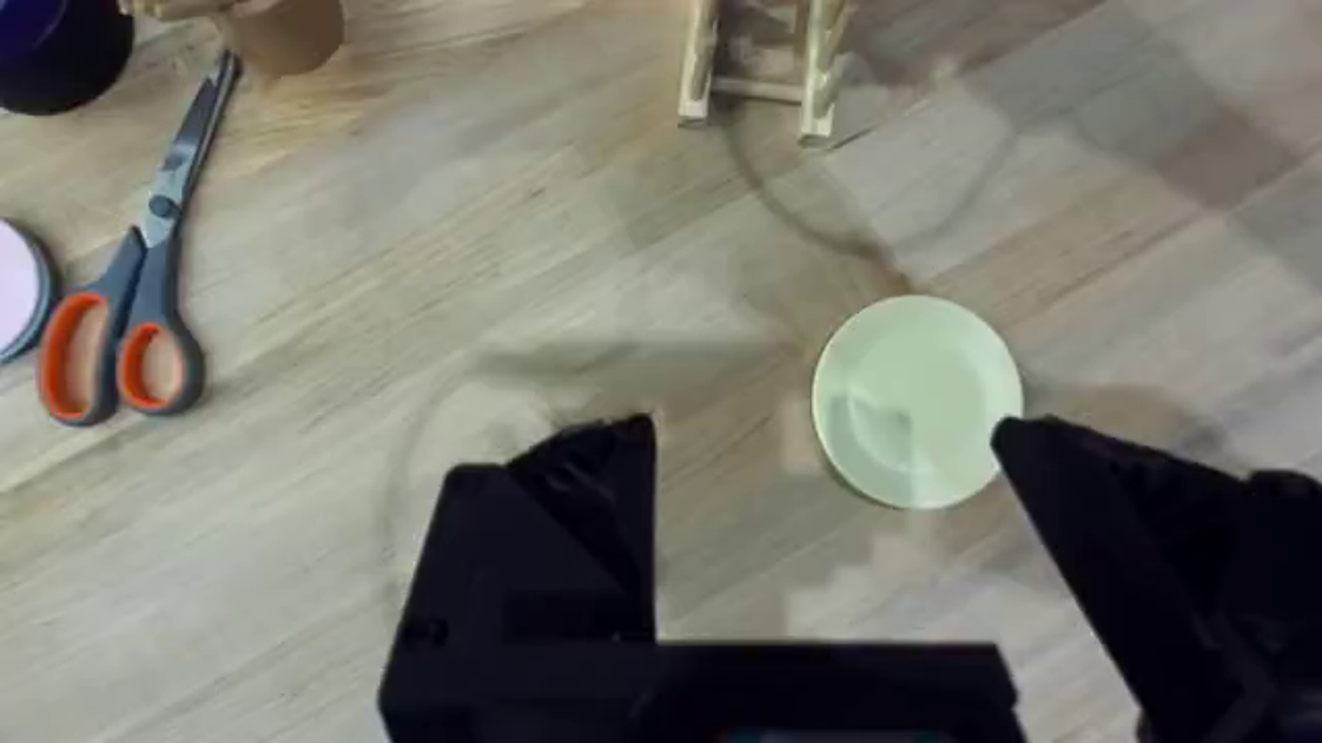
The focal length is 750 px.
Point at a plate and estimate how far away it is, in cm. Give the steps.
Pixel: (916, 380)
Edges: (876, 498), (952, 304)
Apparent span = √((952 - 876)² + (498 - 304)²) = 208 px
Real span ≈ 11.3 cm
Distance = focal length · real span / apparent span = 750 · 11.3 / 208 = 40.7 cm
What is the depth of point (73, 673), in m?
0.381
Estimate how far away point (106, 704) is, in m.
0.381
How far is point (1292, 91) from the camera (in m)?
0.434
